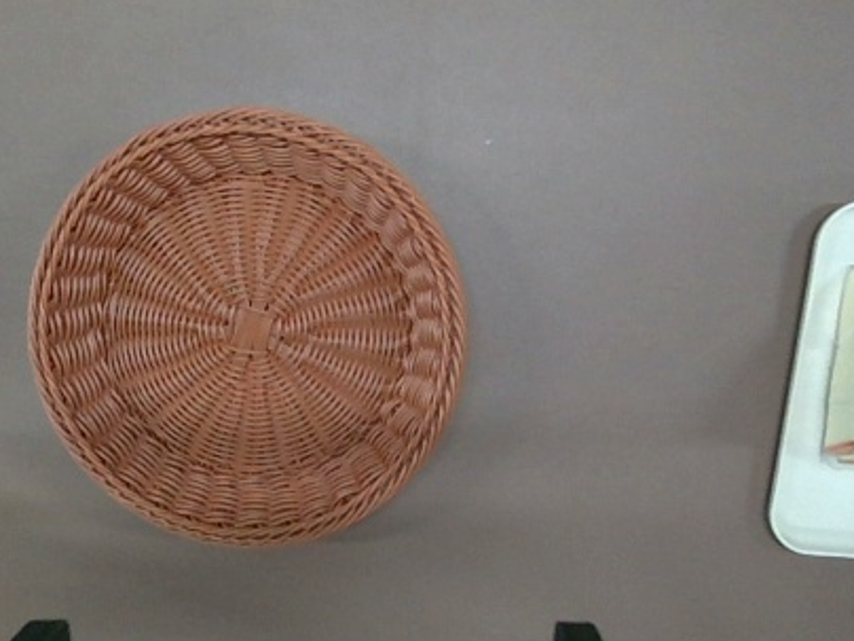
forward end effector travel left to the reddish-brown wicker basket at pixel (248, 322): 44 centimetres
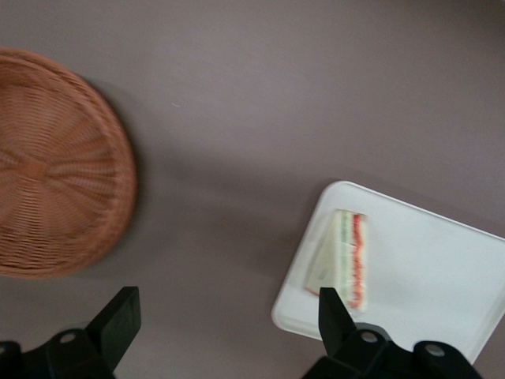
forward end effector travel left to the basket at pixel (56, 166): 27 centimetres
